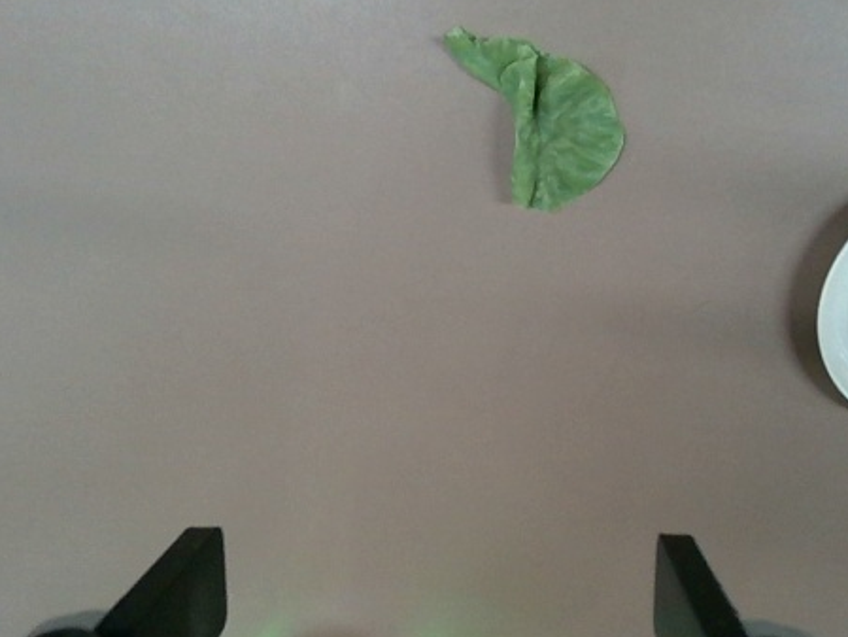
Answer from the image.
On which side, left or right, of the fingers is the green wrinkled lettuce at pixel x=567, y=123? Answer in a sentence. The answer is right.
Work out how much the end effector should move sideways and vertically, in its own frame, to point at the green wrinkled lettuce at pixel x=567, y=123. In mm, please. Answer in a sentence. Move the gripper 66 mm right and 150 mm up.
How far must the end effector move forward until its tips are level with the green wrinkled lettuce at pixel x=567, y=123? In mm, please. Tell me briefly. 368 mm in the pointing direction.
